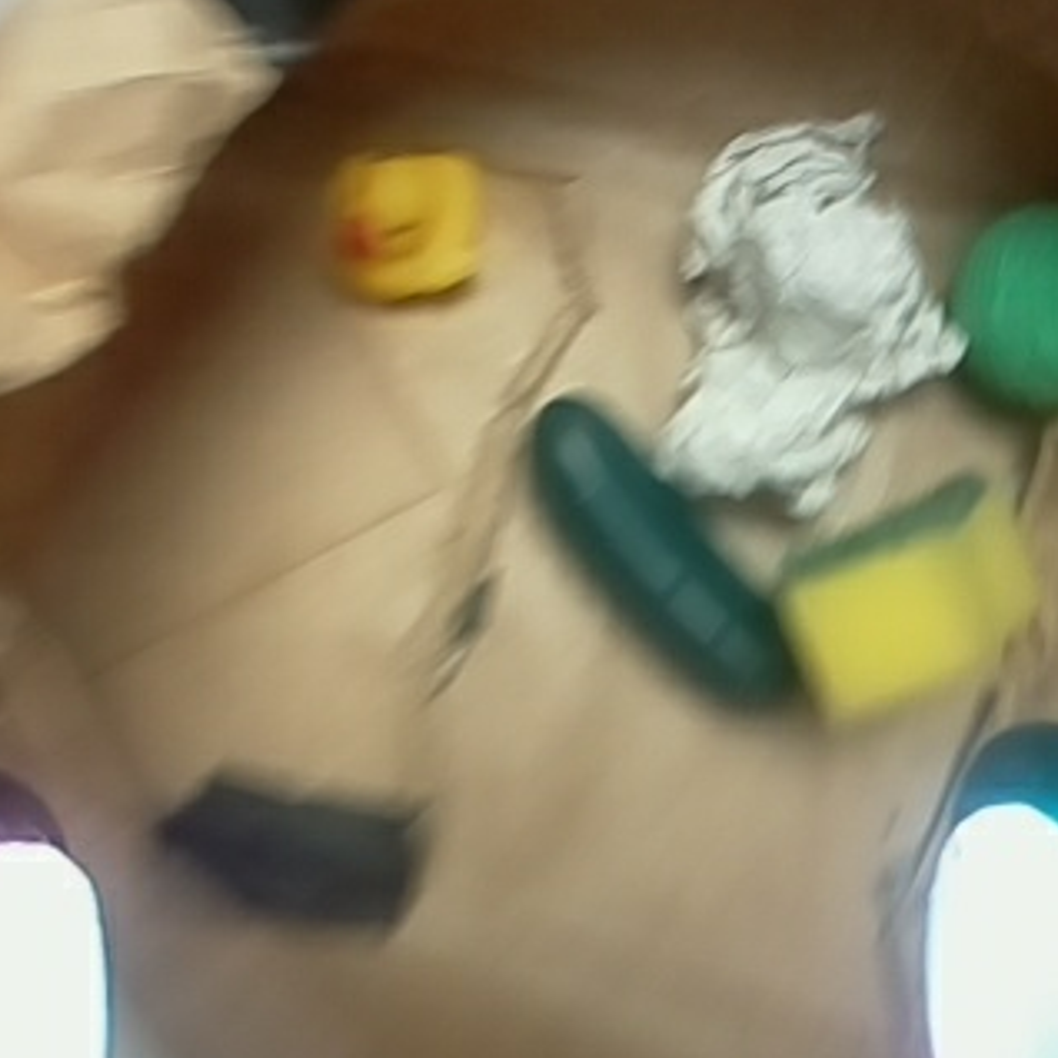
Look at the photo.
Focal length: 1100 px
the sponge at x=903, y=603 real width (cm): 3.0
